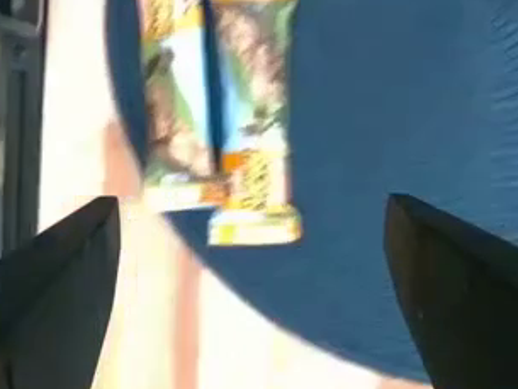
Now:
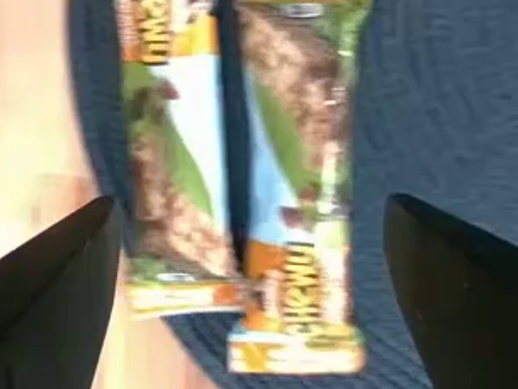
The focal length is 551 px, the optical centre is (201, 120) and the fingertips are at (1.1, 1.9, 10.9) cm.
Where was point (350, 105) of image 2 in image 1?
[285, 62]
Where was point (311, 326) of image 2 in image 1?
[262, 206]
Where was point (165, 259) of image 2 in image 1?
[168, 165]
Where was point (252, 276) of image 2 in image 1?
[224, 174]
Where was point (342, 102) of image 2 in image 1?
[279, 60]
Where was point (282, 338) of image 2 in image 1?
[244, 218]
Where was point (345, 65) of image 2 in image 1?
[281, 37]
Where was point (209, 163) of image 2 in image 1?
[196, 100]
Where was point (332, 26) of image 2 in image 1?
[272, 13]
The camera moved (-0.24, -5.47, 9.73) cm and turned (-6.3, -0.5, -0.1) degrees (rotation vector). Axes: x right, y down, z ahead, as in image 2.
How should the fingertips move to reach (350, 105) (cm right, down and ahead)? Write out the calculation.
Same point in image 1: (285, 62)
Lens distortion: small
Corrected for the turn = (285, 62) rotated by (6.3, 0.5, 0.1) degrees = (292, 0)
Disparity in y = 0 - 105 = -105 px
Pixels from centre = 0 - 120 = -120 px
Depth = (focal length · move down - pixels from centre · move ahead) / disparity = (551 · (-5.47) - (-120) · 9.73) / (-105) = (-3013.97 - (-1167.6)) / (-105) = -1846.37 / (-105) = 17.6 cm
Right of the camera = (x - centre x) · depth / focal length = (350 - 201) · 17.6 / 551 = 4.8 cm
Down from the camera = (y - centre y) · depth / focal length = (105 - 120) · 17.6 / 551 = -0.5 cm
From the fingertips = (right, down, depth) - fingertips = (4.8, -0.5, 17.6) - (1.1, 1.9, 10.9) = (3.7, -2.4, 6.7) cm
Would closing now pinch that exact spot? no
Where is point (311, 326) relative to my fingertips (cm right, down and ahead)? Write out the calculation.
Same point in image 1: (262, 206)
Lens distortion: small
Corrected for the turn = (262, 206) rotated by (6.3, 0.5, 0.1) degrees = (266, 145)
Disparity in y = 145 - 326 = -181 px
Pixels from centre = 145 - 120 = 25 px
Depth = (focal length · move down - pixels from centre · move ahead) / disparity = (551 · (-5.47) - 25 · 9.73) / (-181) = (-3013.97 - 243.25) / (-181) = -3257.22 / (-181) = 18.0 cm
Right of the camera = (x - centre x) · depth / focal length = (311 - 201) · 18.0 / 551 = 3.6 cm
Down from the camera = (y - centre y) · depth / focal length = (326 - 120) · 18.0 / 551 = 6.7 cm
From the fingertips = (right, down, depth) - fingertips = (3.6, 6.7, 18.0) - (1.1, 1.9, 10.9) = (2.5, 4.8, 7.1) cm
Would closing now pinch that exact spot? no
